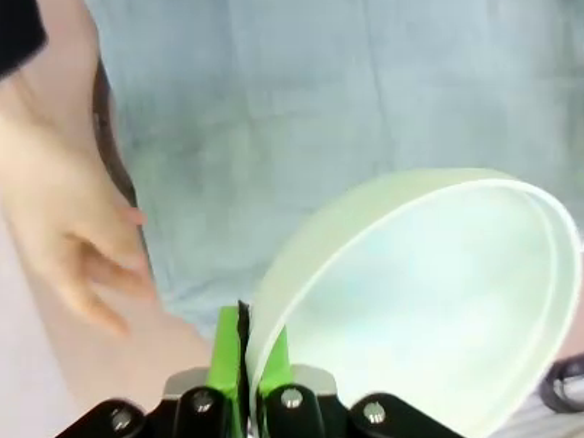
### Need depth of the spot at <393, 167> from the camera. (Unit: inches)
16.2 inches

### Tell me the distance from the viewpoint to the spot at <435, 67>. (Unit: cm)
38.9 centimetres

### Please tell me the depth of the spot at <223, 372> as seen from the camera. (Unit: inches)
4.6 inches

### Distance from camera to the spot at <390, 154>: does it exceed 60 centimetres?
no

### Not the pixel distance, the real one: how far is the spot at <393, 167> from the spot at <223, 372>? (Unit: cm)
31.8 centimetres

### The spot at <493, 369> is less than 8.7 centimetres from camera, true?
no

